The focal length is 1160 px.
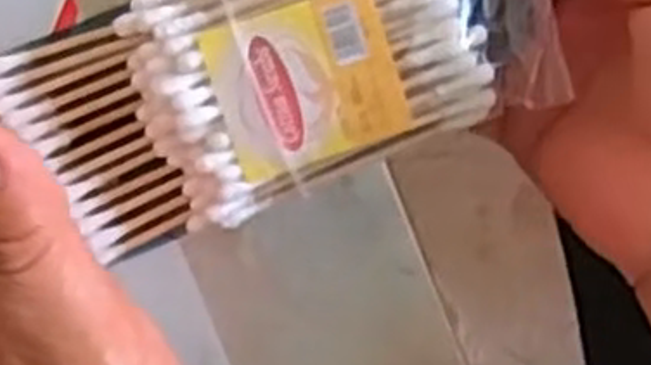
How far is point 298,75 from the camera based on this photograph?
0.280 metres

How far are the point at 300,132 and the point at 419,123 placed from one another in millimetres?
30

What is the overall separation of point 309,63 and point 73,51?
0.200 feet

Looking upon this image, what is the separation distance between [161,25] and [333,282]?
8.1 centimetres

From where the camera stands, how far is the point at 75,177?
0.296m

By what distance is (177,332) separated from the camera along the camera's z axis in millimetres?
306

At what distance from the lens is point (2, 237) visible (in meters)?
0.223

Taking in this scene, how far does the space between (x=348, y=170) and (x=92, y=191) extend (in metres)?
0.065

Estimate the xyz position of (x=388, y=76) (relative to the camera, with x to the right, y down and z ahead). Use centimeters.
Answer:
(1.5, -2.6, 28.1)

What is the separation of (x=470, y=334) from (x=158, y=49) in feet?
1.736

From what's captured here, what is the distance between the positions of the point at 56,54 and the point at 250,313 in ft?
0.272

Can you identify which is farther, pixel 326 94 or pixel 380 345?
pixel 380 345

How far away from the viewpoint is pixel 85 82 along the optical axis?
0.294m

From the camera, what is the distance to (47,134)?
0.295m

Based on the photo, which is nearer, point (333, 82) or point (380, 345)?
point (333, 82)

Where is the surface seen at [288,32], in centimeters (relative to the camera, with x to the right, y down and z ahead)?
(-0.9, -3.6, 27.9)

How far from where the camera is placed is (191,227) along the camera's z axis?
298 millimetres

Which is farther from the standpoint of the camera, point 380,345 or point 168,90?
point 380,345

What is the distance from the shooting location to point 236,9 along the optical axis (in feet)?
0.921

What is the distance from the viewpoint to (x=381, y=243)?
30.5cm

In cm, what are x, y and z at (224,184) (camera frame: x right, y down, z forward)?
(-2.5, 0.0, 28.8)
